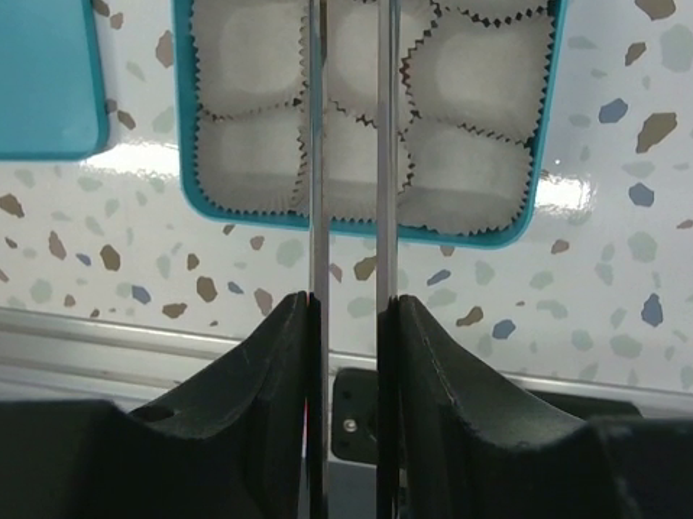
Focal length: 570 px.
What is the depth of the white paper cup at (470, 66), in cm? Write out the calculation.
Actual size ≈ 6.9 cm
Opposite edges: (411, 56), (545, 80)
Size in the image = √((545 - 411)² + (80 - 56)²) = 136 px
Depth = focal length × actual size / size in the image = 570 × 6.9 / 136 = 28.9 cm
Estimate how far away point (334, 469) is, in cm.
40.1
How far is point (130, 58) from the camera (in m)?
0.342
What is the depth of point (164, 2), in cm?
32.8
